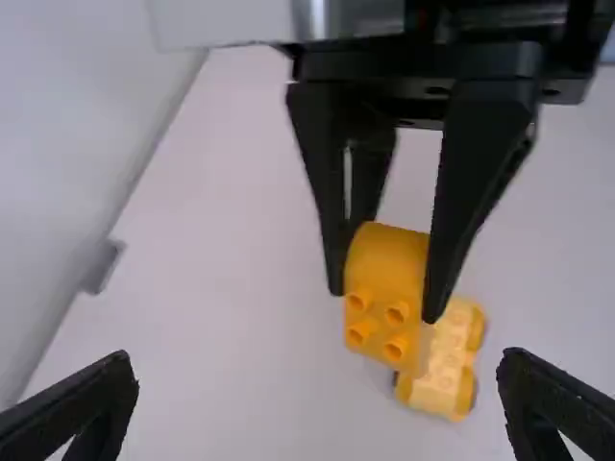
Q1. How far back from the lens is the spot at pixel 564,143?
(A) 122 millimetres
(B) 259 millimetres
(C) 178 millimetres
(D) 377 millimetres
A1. (D)

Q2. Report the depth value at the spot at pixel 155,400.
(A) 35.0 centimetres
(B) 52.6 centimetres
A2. (A)

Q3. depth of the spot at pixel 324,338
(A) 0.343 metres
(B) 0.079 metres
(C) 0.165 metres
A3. (A)

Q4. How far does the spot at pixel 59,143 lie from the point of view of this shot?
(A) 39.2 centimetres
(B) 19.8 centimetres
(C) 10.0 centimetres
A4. (A)

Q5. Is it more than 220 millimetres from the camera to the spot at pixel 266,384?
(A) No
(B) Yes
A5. (B)

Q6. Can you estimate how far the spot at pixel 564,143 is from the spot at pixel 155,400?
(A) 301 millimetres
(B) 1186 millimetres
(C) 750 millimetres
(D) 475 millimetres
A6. (D)

